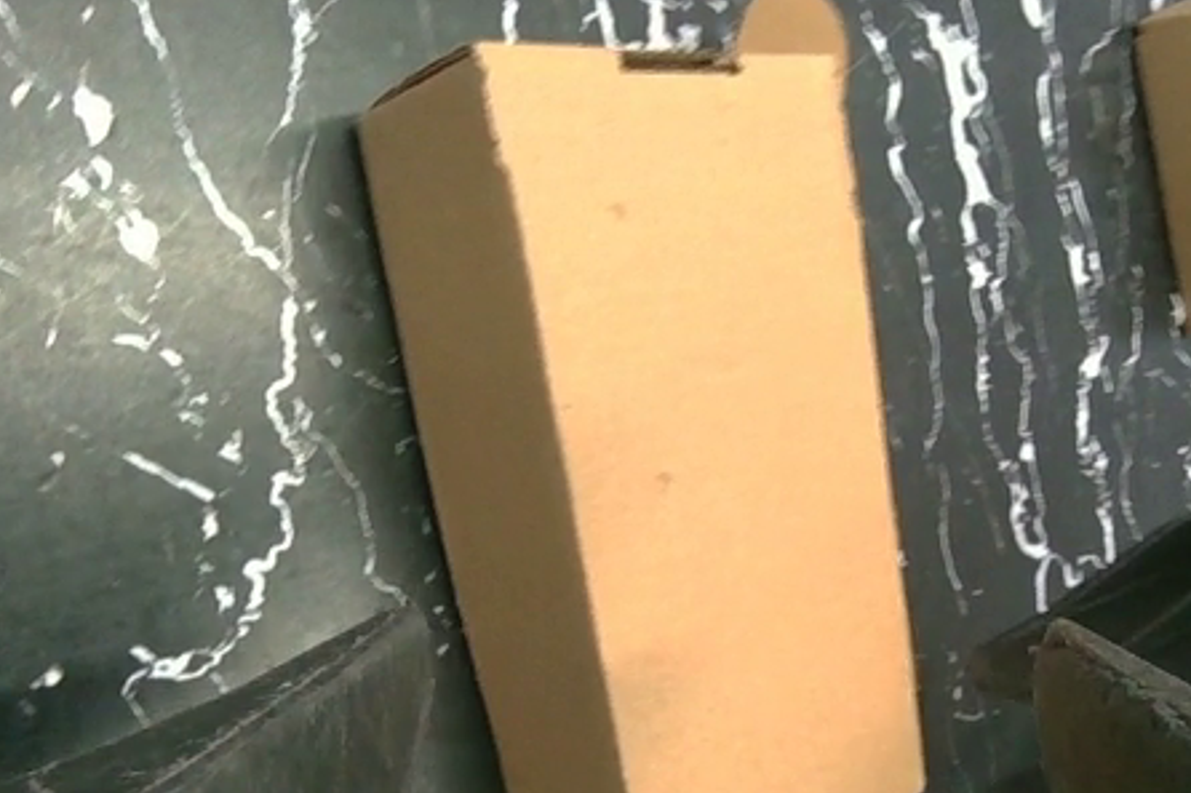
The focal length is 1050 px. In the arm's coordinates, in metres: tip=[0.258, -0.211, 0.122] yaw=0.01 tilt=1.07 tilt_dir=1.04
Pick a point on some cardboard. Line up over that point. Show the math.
Cardboard: at (626, 252)
Going straight down, the gripper lands at: (394, 587)
Error right in the picture: about 0.021 m
Error up in the picture: about 0.067 m
Picture right, in the arm's axes = (cos(yaw), sin(yaw)) = (cos(0.01), sin(0.01)) = (1.000, 0.010)
Picture up, in the arm's axes = (-sin(yaw), cos(yaw)) = (-0.010, 1.000)
Move = error right * picture right + error up * picture up = 0.021 * (1.000, 0.010) + 0.067 * (-0.010, 1.000) = (0.020, 0.067) m
New position = tip + move = (0.258, -0.211) + (0.020, 0.067) = (0.278, -0.144) m
Distance to move = sqrt(0.020^2 + 0.067^2) = 0.070 m
Lined up before moving (within 0.02 m)? 0.070 >= 0.02, so no
